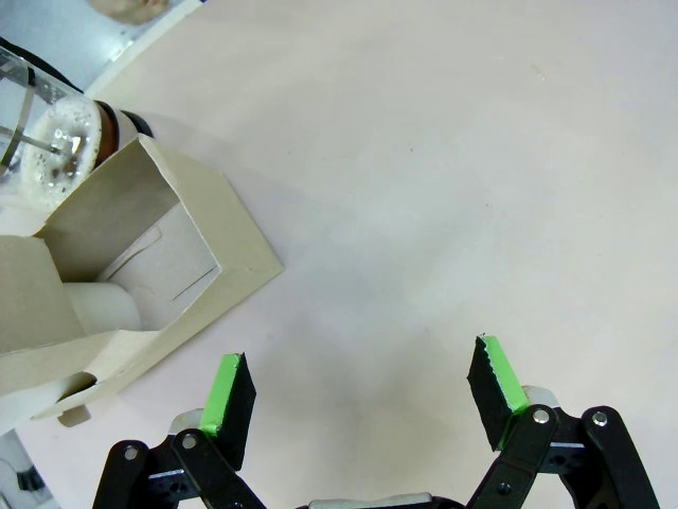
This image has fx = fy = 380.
How far from the camera would you say point (425, 210) is? No need to be exact.
Answer: 24 cm
Which has the lower depth value, point (275, 120) or point (113, 450)?
Answer: point (113, 450)
checking depth order, point (462, 444) or point (68, 323) nearer the camera?
Answer: point (68, 323)
